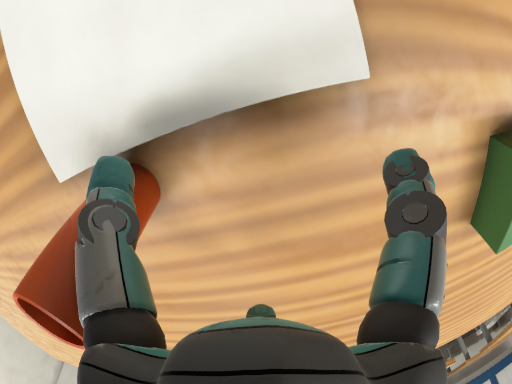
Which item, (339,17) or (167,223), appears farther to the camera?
(167,223)

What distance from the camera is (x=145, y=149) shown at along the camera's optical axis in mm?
164

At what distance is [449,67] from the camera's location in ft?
0.406

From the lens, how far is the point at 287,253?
22.1cm

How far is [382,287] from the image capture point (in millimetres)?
56

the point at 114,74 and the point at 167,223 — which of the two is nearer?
the point at 114,74

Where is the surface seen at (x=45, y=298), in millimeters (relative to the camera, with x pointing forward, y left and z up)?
(64, 89, -45)

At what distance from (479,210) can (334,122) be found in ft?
0.723

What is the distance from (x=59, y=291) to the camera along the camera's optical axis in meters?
0.071

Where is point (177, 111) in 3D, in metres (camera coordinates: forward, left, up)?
(0.135, 0.049, 0.050)

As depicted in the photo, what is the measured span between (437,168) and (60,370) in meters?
4.900

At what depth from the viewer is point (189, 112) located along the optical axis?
0.446 ft

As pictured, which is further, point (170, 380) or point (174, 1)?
point (174, 1)

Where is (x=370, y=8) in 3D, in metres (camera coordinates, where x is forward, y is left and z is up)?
(0.110, -0.076, 0.121)

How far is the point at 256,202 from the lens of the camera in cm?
18.9

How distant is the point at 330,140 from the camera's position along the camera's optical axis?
16.2 cm

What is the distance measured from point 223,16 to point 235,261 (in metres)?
0.206

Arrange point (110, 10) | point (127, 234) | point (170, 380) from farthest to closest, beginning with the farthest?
point (110, 10), point (127, 234), point (170, 380)

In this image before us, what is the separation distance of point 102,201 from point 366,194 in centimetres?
18.7

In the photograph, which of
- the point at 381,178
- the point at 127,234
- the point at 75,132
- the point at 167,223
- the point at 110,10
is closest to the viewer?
the point at 127,234

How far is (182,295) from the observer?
0.861ft

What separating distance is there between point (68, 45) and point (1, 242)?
1.324 ft

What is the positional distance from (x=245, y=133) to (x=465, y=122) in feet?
0.648
